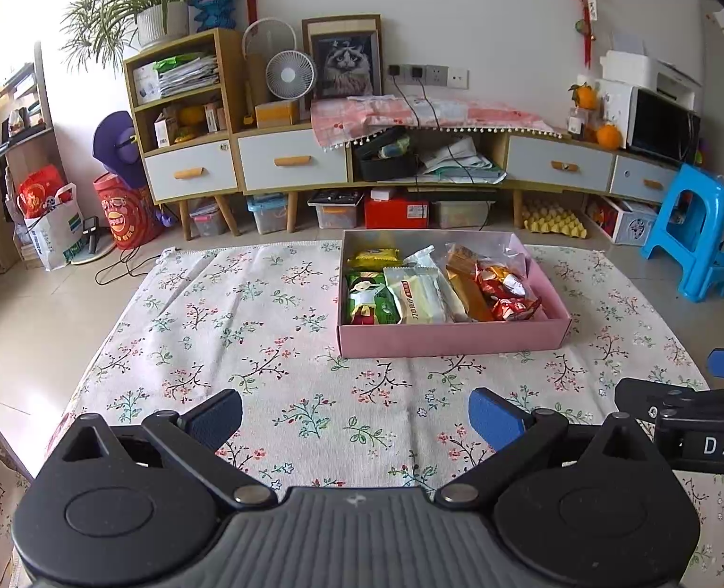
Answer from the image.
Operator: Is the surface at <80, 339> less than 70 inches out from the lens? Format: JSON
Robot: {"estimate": true}
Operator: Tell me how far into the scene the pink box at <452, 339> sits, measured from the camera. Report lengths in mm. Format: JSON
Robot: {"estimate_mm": 332}
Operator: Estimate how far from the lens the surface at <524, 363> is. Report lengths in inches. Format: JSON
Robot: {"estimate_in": 13.1}
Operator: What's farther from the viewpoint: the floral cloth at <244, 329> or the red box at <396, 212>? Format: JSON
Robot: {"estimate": "red box"}
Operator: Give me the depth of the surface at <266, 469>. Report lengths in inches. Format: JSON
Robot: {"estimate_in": 9.9}
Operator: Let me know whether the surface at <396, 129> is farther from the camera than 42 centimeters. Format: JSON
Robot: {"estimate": true}
